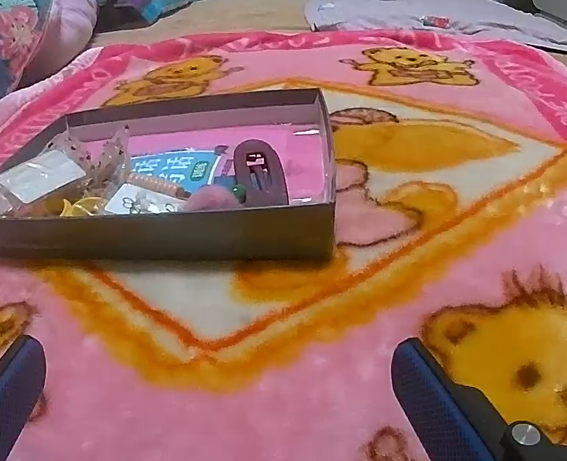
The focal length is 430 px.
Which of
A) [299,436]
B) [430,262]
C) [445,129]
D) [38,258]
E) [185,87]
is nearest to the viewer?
[299,436]

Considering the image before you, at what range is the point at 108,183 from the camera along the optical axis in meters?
0.33

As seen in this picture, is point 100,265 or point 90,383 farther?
point 100,265

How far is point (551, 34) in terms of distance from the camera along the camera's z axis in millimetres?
801

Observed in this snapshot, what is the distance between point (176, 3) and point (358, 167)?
54.56 inches

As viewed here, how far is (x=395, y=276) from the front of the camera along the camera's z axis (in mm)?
253

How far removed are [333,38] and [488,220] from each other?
1.828 feet

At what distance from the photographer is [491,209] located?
0.990ft

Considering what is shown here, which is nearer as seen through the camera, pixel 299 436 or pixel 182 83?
pixel 299 436

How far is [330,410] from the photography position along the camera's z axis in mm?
181

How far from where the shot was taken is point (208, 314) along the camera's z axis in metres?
0.23

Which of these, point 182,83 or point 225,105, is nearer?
point 225,105

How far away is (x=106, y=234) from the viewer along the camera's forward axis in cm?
26.6

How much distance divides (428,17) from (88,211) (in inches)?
34.51

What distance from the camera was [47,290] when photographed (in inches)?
9.92

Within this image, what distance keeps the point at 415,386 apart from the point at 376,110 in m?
0.42

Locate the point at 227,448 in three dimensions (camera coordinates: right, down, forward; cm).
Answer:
(-2.1, 9.3, 16.7)

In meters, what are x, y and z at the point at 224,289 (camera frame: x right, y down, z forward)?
(-0.035, 0.035, 0.252)

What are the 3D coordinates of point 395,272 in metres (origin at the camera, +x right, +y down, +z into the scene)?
(0.069, 0.025, 0.256)

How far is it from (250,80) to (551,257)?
0.47m

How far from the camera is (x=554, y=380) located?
17.9cm

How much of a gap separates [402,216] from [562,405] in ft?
0.57

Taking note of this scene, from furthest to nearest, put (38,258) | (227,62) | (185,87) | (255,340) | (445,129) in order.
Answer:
(227,62), (185,87), (445,129), (38,258), (255,340)
